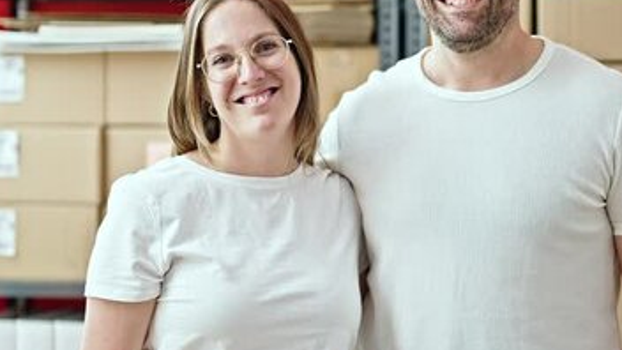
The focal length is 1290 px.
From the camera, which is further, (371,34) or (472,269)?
(371,34)

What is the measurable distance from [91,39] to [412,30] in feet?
2.41

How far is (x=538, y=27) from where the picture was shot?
2.84 metres

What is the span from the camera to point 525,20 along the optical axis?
2.85m

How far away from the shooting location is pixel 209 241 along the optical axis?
1.65m

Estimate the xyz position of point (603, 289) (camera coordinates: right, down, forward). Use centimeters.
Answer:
(39, 15, 173)

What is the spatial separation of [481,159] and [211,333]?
1.38 ft

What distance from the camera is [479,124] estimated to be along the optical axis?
67.5 inches

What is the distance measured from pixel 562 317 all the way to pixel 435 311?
168mm

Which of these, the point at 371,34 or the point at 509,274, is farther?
the point at 371,34

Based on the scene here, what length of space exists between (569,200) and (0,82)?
5.76ft

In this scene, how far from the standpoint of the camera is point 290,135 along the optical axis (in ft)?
5.86

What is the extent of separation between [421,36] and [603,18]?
40 cm

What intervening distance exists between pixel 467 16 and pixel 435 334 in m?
0.42

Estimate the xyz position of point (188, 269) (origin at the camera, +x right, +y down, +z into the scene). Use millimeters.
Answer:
(-155, 119, 1639)

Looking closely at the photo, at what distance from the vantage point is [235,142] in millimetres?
1726

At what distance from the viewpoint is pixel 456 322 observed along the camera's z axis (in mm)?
1687

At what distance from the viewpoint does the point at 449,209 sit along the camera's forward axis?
170cm

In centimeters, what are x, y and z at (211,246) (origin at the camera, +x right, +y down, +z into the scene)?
(-13, 9, 164)

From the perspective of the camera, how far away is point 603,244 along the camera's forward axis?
1.72 metres

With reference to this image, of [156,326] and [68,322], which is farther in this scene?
[68,322]
